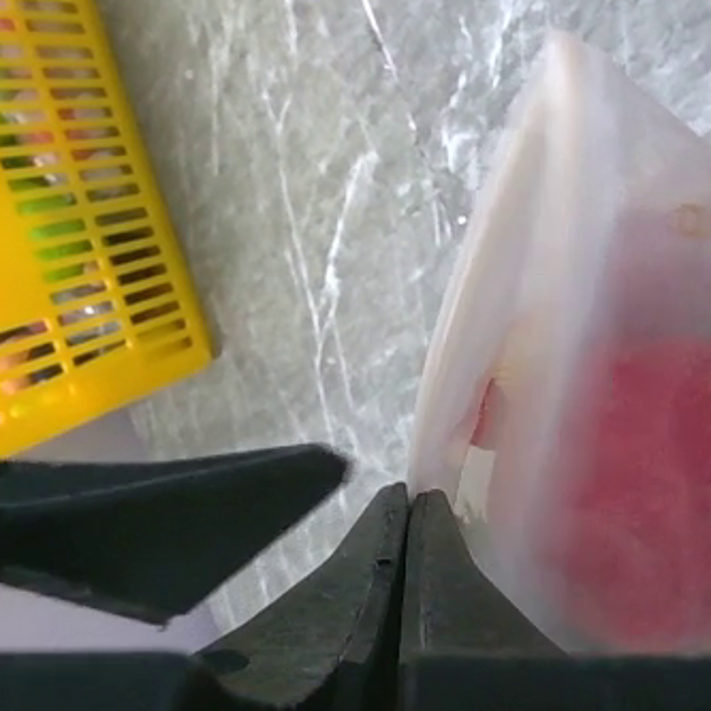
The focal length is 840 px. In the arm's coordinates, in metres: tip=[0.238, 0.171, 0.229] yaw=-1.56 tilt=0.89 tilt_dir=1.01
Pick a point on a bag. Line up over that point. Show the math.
Bag: pixel (684, 381)
Going straight down, the gripper lands at: (475, 479)
Offset right in the image ≈ 0.016 m
Offset up in the image ≈ 0.013 m
Image right, in the arm's axes = (cos(yaw), sin(yaw)) = (cos(-1.56), sin(-1.56)) = (0.011, -1.000)
Image up, in the arm's axes = (-sin(yaw), cos(yaw)) = (1.000, 0.011)
Move = offset right · image right + offset up · image up = 0.016 · (0.011, -1.000) + 0.013 · (1.000, 0.011) = (0.013, -0.016) m
Goal = tip + move = (0.238, 0.171) + (0.013, -0.016) = (0.251, 0.155) m
Distance to move = √(0.013² + (-0.016)²) = 0.021 m
Lined up before moving (within 0.02 m)? 0.021 ≥ 0.02, so no
